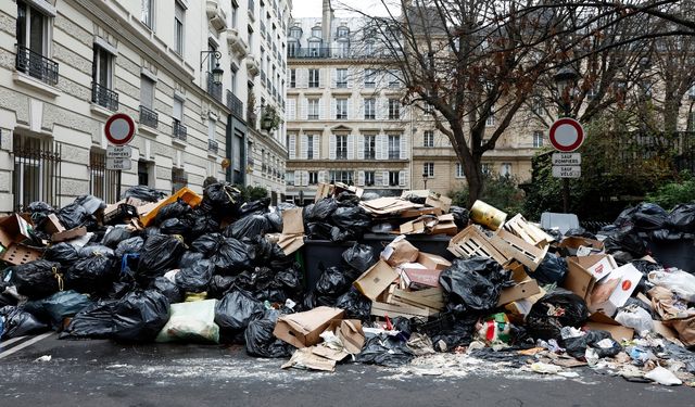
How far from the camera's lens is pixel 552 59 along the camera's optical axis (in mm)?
6465

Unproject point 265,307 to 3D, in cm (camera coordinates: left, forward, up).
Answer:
(88, 568, -112)

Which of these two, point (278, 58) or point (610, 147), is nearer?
point (610, 147)

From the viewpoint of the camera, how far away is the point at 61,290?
607 cm

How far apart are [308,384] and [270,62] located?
1312 inches

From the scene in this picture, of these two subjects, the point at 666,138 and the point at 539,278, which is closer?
the point at 539,278

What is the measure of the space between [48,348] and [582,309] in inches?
212

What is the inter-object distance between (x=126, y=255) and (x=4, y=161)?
4738 millimetres

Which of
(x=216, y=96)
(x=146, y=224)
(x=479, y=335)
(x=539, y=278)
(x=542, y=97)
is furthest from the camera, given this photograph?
(x=216, y=96)

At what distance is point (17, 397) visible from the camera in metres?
3.75

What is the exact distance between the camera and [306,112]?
179ft

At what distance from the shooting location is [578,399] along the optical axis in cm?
379

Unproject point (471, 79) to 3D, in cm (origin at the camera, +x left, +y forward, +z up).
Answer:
(-158, 671, 157)

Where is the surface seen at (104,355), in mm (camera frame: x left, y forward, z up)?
(2241, 4871, -1404)

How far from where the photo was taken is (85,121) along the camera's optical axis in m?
12.1

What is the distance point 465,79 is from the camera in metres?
8.84

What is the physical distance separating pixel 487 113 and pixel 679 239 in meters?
7.68

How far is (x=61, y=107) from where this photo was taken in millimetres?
11133

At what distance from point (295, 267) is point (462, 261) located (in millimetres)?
2043

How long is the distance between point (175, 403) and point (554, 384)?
2.85 meters

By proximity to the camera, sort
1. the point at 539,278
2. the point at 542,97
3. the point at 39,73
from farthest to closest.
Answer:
the point at 542,97 → the point at 39,73 → the point at 539,278

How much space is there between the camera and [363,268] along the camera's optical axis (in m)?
6.04

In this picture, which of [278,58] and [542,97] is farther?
[278,58]
